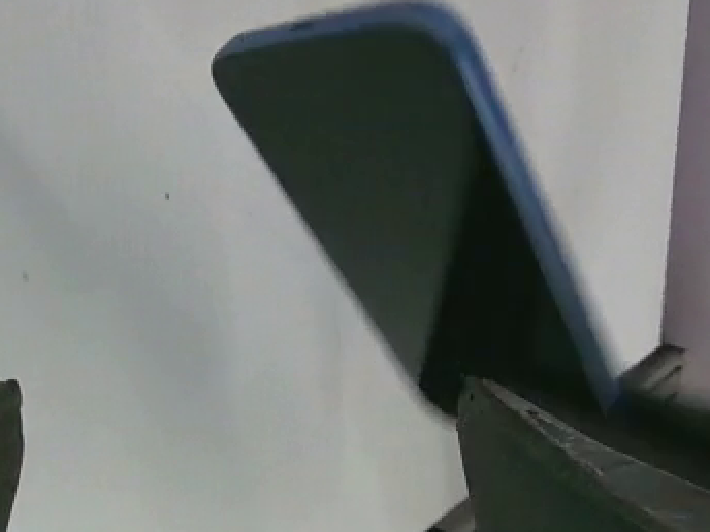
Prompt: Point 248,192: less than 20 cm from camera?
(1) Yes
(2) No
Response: (2)

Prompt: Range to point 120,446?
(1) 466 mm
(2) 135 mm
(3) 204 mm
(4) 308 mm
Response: (4)

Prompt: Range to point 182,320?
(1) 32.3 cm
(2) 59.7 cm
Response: (1)

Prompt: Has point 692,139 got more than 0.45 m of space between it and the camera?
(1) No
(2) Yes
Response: (2)

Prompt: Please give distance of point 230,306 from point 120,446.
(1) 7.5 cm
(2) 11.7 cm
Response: (1)

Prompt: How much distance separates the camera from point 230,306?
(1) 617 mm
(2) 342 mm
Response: (2)

